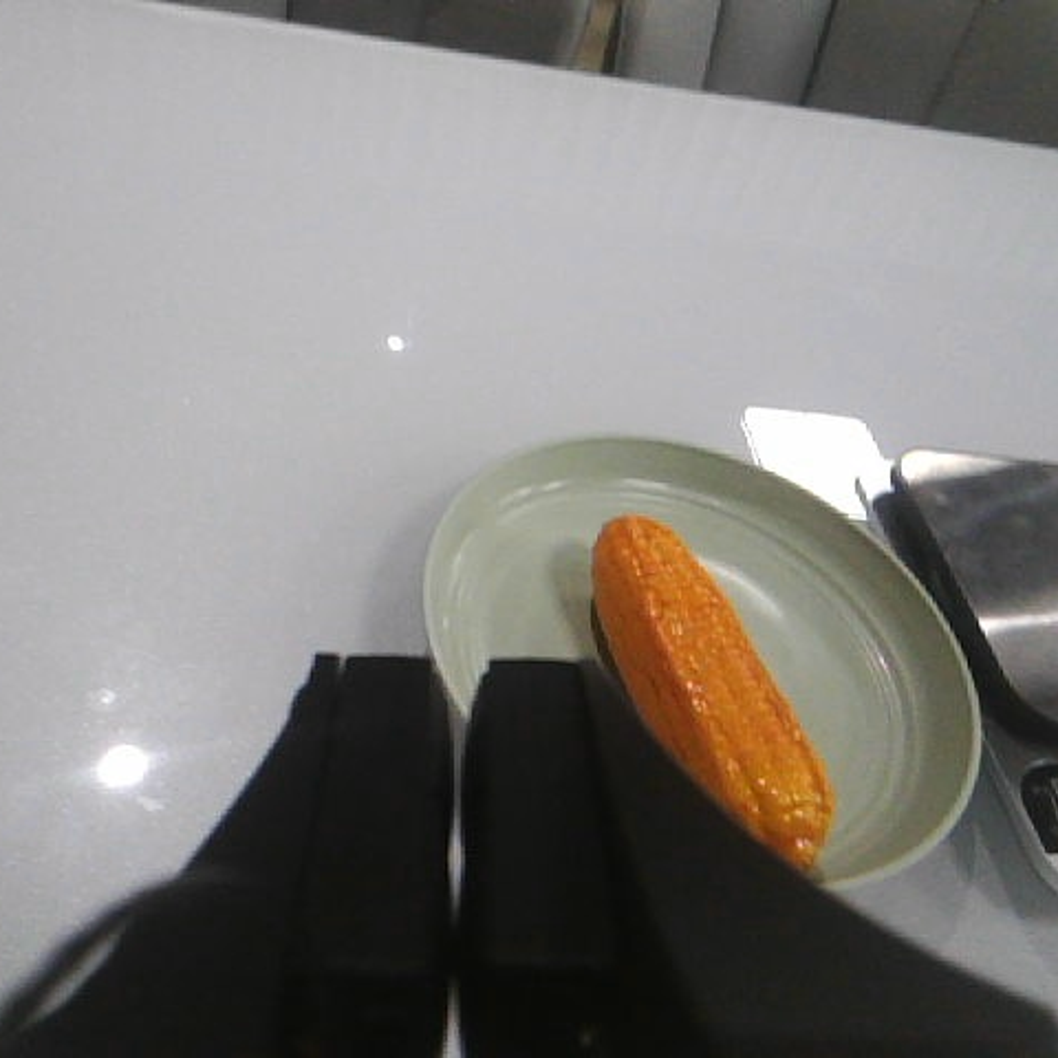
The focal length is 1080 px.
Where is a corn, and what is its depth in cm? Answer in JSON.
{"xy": [697, 682], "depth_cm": 34.5}
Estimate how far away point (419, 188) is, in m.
0.629
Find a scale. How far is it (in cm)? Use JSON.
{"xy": [1041, 556], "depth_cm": 42.9}
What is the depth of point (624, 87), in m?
0.803
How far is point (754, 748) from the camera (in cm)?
32.6
